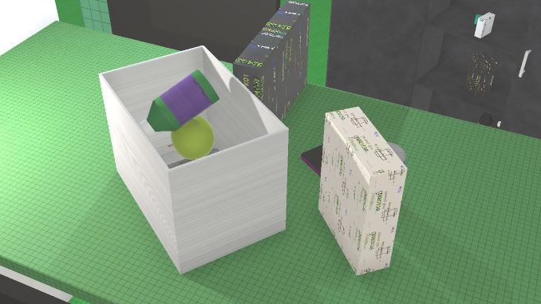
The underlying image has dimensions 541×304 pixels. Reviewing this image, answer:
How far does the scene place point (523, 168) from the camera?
1227 millimetres

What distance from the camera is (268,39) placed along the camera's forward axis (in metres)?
1.21

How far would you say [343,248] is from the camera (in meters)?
1.05

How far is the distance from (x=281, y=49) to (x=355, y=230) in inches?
16.52

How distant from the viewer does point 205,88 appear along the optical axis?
103.6 centimetres

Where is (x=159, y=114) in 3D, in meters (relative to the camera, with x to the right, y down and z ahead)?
(-0.184, -0.062, 1.030)

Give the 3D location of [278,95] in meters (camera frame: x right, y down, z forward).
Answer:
(0.015, -0.116, 1.271)

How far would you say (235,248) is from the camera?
1.05 m

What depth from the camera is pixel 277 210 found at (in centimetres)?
105.3

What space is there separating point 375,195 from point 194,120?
35.3cm

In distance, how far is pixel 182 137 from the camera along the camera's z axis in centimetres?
107.2

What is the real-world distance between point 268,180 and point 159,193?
172 mm

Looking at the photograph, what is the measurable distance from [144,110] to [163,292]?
1.162 feet

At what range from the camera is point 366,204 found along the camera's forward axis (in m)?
0.91

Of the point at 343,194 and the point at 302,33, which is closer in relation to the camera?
the point at 343,194

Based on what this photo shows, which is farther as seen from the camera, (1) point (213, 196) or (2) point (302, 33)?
(2) point (302, 33)
